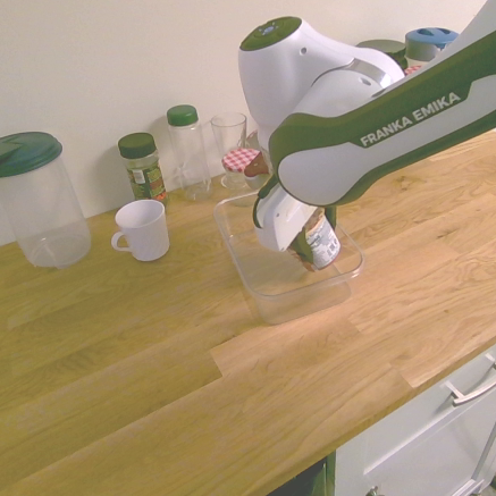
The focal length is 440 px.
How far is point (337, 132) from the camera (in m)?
0.360
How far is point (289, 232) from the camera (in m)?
0.578
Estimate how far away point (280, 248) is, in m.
0.573
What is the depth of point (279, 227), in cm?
55.3
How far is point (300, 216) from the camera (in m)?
0.588
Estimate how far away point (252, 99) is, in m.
0.478
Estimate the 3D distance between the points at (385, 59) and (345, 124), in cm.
12.8
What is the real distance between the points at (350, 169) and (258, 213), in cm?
18.2
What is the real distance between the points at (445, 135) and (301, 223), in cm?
29.2
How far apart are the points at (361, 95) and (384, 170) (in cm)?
8.2
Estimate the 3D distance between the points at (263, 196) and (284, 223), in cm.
5.1
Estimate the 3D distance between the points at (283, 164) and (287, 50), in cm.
11.8
